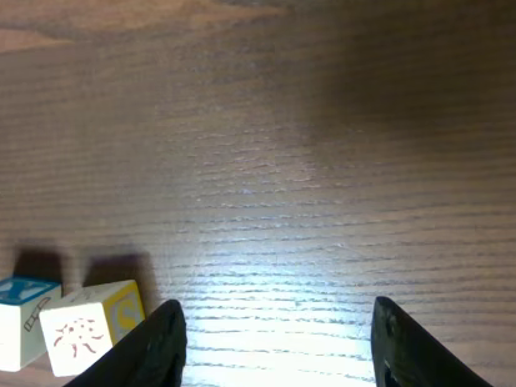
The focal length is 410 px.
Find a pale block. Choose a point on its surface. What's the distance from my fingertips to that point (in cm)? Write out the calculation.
Where the fingertips would meet: pixel (270, 334), depth ~ 9.5 cm
Pale block: pixel (1, 328), depth ~ 17.5 cm
Forward = object depth - fingertip depth = 17.5 - 9.5 = 8.0 cm
Right of the fingertips ~ -11.7 cm
Down from the fingertips ~ 2.8 cm
Distance = sqrt(forward**2 + right**2 + down**2) = sqrt(8.0**2 + (-11.7)**2 + 2.8**2) = 14.4 cm
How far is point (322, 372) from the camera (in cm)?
18.5
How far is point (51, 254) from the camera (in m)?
0.202
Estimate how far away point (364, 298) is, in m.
0.179
